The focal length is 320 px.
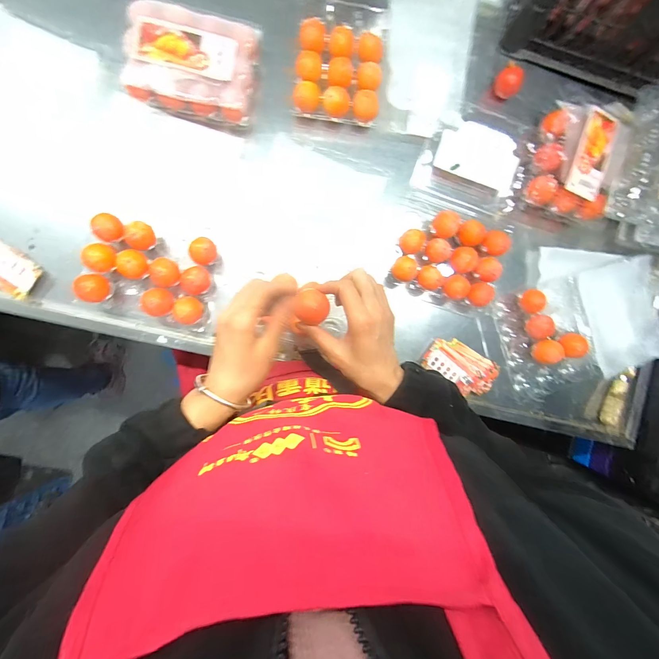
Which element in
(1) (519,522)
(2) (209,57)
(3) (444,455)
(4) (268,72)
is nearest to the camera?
(1) (519,522)

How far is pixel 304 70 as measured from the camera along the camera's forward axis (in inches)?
19.52

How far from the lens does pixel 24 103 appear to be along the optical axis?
473 millimetres

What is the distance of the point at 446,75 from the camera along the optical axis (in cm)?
53.6

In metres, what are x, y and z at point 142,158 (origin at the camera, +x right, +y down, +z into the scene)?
(-0.303, -0.276, 0.516)

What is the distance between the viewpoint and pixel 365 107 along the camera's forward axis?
508 mm

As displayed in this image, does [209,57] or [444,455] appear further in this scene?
[209,57]

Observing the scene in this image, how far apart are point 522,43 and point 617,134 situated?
0.22m

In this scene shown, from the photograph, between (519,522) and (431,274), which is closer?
(519,522)

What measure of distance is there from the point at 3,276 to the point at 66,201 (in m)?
0.14

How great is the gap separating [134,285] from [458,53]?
65.5cm

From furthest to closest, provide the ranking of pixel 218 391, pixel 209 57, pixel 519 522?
pixel 209 57, pixel 218 391, pixel 519 522

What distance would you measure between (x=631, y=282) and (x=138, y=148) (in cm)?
88.1

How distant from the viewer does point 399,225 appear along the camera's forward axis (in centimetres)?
54.6

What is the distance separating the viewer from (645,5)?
1.509 feet

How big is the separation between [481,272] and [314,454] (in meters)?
0.44

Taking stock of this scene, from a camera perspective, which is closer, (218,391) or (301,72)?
(218,391)

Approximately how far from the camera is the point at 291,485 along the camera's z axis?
0.20 metres

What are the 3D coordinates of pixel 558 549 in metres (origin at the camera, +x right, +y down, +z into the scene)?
(0.127, 0.123, 0.177)

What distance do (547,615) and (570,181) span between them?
59.0 centimetres

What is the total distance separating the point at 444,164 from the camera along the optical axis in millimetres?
539

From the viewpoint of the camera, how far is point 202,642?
0.13 meters

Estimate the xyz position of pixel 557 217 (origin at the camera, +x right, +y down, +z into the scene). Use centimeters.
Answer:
(39.8, -19.5, 55.6)
